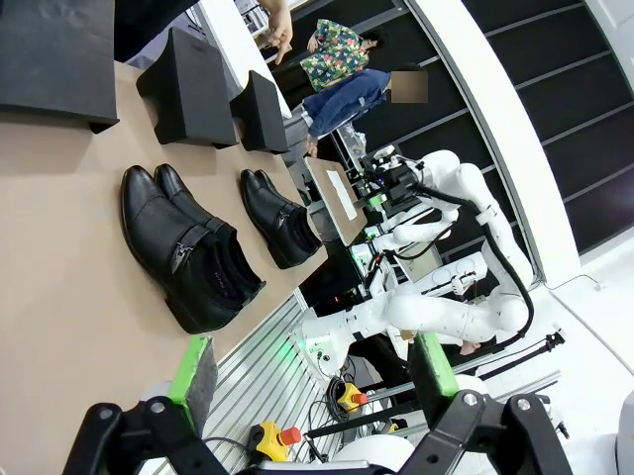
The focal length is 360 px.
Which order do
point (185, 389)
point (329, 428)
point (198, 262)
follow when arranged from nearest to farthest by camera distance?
point (185, 389) < point (198, 262) < point (329, 428)

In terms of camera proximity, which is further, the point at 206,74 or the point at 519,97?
the point at 519,97

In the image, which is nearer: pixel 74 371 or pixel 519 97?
pixel 74 371

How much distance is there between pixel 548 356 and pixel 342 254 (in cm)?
246.1

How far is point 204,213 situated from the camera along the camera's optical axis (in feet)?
1.831

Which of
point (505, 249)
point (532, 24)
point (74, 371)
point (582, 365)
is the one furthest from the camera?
point (532, 24)

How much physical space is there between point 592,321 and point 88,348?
4.062 metres

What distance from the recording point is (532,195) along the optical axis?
3.925m

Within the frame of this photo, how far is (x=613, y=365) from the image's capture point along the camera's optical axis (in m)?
2.176

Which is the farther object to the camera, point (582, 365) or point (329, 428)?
point (582, 365)

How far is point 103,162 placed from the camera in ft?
1.527

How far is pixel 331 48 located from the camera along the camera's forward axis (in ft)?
9.127

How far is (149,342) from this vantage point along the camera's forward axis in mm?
423

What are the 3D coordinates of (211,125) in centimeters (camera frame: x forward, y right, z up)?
(69.6, -21.8, 24.5)

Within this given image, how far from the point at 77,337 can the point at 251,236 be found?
1.702 feet

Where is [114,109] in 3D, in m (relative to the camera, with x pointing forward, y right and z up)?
(0.431, -0.288, 0.191)

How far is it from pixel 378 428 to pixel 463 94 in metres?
4.199

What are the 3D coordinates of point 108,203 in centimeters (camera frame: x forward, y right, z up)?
(45.0, -29.5, 5.7)

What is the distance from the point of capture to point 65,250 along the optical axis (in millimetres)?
355

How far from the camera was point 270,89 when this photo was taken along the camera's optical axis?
3.631 ft

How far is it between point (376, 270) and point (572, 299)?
2.826 meters

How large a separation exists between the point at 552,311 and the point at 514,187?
5.226 ft

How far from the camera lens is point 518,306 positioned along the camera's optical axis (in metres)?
0.865
